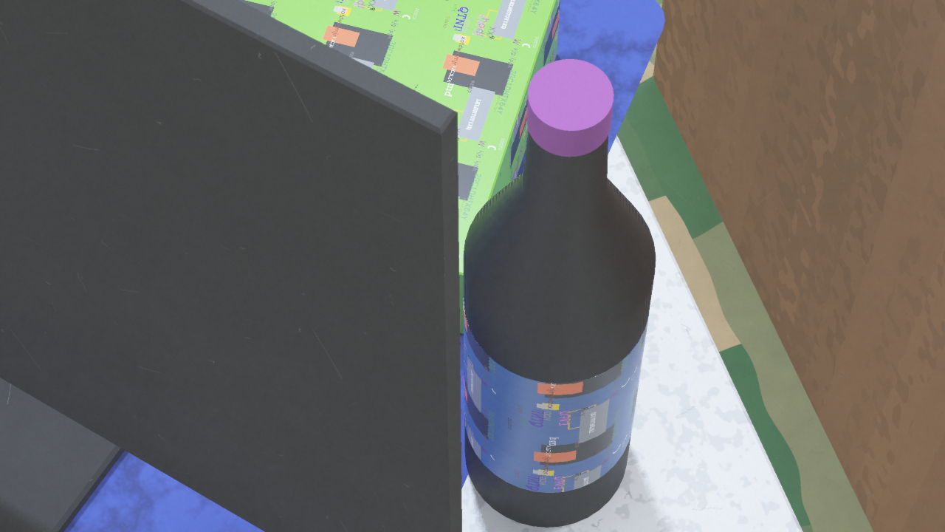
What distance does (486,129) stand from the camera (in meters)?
1.058

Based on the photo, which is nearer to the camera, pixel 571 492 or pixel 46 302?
pixel 46 302

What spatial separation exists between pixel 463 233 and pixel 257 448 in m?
0.220

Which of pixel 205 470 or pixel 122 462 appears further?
pixel 122 462

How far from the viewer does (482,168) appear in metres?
1.048

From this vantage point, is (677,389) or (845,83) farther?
(845,83)

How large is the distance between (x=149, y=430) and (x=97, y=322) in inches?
3.28

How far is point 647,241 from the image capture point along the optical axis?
34.36 inches

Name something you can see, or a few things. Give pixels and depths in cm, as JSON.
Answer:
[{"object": "bottle", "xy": [555, 314], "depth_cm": 85.3}]

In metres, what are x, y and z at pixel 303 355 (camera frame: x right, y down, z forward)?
(-0.056, 0.030, 0.741)

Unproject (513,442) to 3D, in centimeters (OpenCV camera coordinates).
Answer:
(1.7, 7.5, 95.2)

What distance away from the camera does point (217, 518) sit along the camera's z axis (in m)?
1.026

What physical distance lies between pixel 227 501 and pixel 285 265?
25.0cm

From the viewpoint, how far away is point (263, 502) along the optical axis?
891 mm

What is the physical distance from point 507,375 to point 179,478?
0.146 m

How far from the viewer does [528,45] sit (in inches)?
42.59

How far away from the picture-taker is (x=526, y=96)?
1.075 metres

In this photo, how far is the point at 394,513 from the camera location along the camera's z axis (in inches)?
32.10
